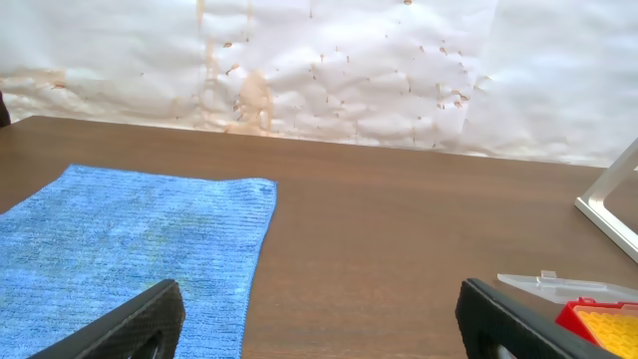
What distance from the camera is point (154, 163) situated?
0.502 meters

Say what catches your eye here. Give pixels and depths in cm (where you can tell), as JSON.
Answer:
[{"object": "clear lid", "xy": [558, 287]}, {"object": "tip box", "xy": [598, 321], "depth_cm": 24.1}]

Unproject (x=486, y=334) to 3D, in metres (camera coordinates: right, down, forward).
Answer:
(0.041, 0.036, 0.075)

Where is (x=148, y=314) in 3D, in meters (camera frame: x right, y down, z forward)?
(-0.042, 0.035, 0.083)

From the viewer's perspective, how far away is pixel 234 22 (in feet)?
1.788

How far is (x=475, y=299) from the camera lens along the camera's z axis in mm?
82

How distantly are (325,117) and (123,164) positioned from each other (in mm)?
350

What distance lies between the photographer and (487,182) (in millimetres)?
539

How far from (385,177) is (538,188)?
0.261 metres

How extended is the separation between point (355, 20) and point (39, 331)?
56.0 centimetres

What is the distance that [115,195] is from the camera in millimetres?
414

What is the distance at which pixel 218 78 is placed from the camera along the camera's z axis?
23.10 inches

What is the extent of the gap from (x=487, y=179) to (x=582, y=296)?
0.820 feet

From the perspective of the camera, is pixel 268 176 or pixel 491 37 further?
pixel 491 37

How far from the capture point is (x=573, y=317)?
0.251 metres

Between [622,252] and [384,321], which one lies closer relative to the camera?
[384,321]

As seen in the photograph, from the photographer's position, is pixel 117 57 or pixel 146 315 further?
pixel 117 57

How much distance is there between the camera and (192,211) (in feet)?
1.316
